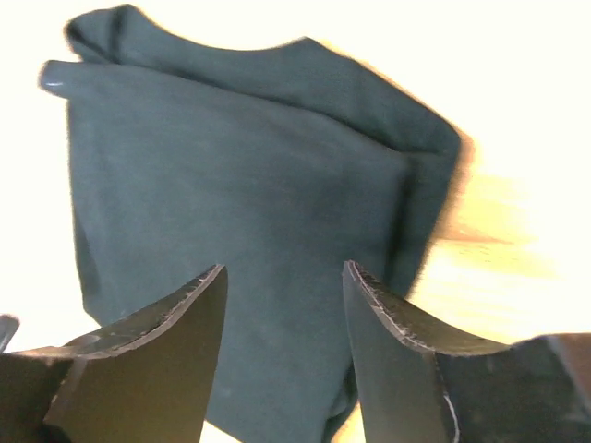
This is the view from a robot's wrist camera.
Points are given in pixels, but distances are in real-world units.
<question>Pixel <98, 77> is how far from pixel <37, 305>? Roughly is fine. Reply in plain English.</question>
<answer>Close to 37 cm.</answer>
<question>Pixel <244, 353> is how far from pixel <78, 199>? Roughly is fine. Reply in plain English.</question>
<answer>Close to 22 cm.</answer>
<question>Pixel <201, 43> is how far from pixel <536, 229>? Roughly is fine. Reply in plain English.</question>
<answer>Close to 20 cm.</answer>
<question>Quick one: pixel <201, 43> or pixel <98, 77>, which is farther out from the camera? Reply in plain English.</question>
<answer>pixel <98, 77></answer>
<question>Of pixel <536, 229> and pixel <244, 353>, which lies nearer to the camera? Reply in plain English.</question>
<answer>Pixel <536, 229>.</answer>
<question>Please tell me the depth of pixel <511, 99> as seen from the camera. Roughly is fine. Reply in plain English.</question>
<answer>Its depth is about 14 cm.</answer>
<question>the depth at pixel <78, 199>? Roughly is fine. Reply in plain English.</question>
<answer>It's roughly 35 cm from the lens.</answer>
